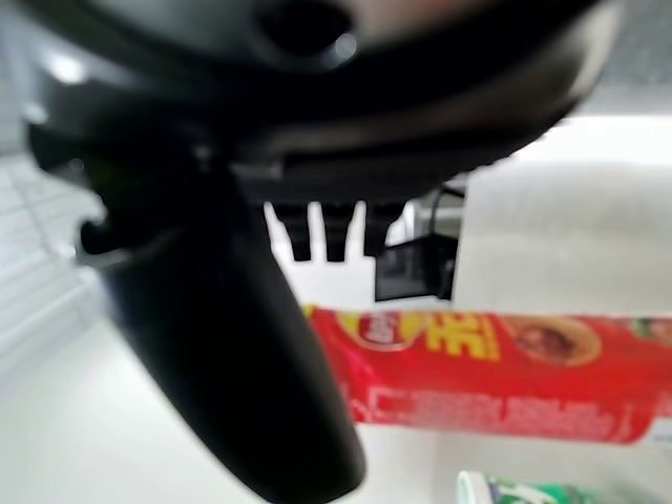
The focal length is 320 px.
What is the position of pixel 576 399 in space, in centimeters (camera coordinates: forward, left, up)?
(14.1, -10.8, -6.1)

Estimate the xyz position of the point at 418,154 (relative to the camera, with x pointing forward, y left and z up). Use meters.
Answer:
(0.058, -0.015, 0.020)

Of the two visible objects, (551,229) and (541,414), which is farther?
(551,229)

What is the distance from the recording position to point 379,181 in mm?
66

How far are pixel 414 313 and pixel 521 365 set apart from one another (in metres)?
0.052

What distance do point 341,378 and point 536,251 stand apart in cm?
34.9

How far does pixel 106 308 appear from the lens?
0.052 m

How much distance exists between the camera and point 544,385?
142 mm

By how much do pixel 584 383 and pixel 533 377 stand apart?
22mm

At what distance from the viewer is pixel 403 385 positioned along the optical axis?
145 millimetres

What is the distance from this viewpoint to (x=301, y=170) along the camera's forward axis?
62mm

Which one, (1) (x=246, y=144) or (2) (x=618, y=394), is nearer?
(1) (x=246, y=144)

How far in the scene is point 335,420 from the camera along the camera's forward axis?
2.74 inches

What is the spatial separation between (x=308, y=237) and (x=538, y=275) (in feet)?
1.153

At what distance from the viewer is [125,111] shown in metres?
0.046

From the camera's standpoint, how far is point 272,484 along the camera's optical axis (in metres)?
0.067

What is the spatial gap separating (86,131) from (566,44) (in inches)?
2.87

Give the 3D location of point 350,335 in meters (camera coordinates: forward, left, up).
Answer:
(0.154, -0.008, -0.036)

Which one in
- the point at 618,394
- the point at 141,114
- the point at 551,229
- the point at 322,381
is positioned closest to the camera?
the point at 141,114

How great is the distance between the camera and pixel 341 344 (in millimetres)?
152

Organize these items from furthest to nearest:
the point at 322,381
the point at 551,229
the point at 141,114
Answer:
the point at 551,229 > the point at 322,381 > the point at 141,114

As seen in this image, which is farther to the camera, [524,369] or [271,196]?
[524,369]

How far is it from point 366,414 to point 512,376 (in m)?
0.068
